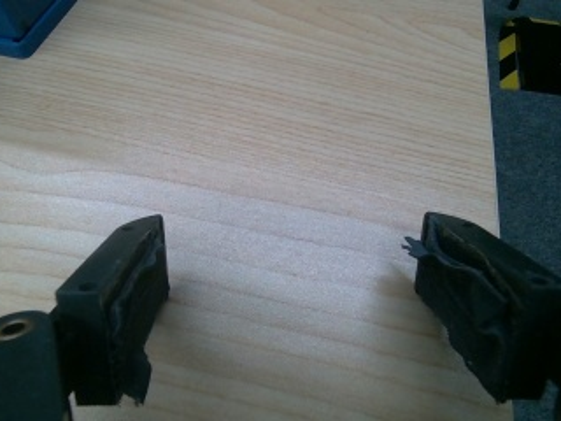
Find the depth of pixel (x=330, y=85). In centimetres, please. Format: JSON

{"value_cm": 15.3}

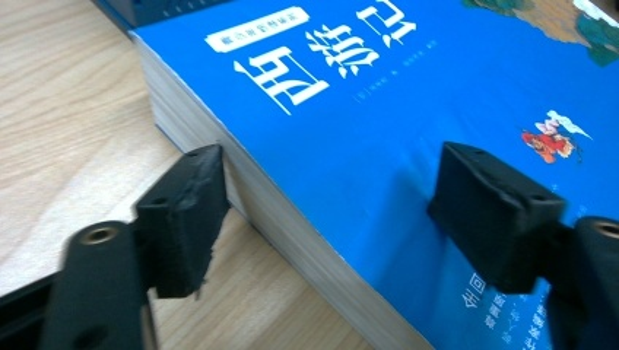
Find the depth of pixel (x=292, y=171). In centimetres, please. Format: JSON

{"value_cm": 9.5}

